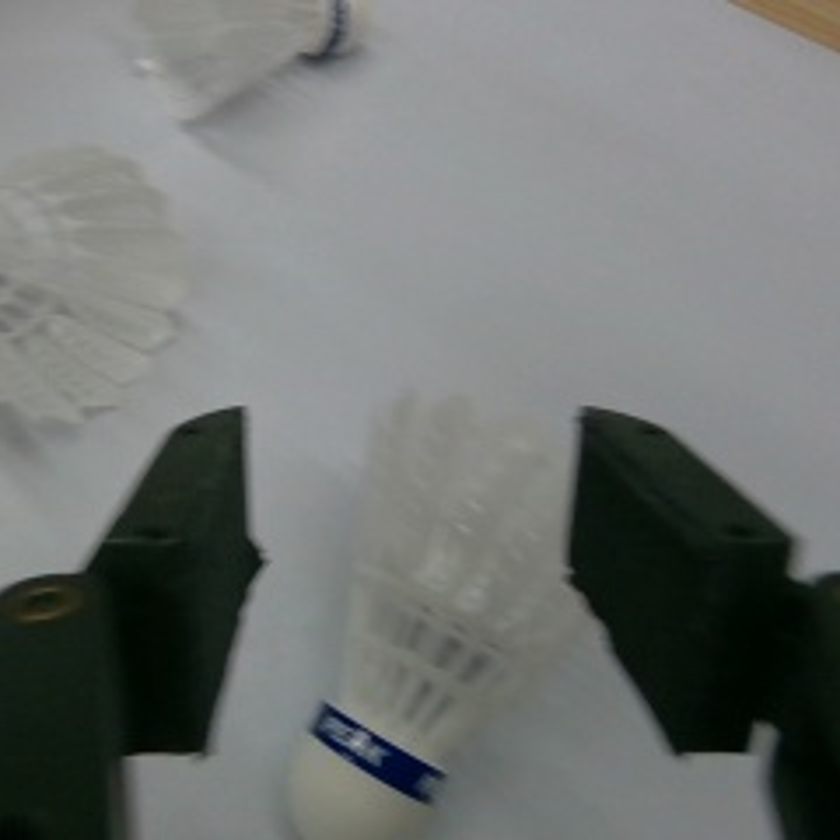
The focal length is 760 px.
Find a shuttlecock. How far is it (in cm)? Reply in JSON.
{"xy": [442, 596], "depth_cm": 16.2}
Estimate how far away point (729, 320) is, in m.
0.218
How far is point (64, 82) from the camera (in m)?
0.262
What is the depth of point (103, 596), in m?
0.069
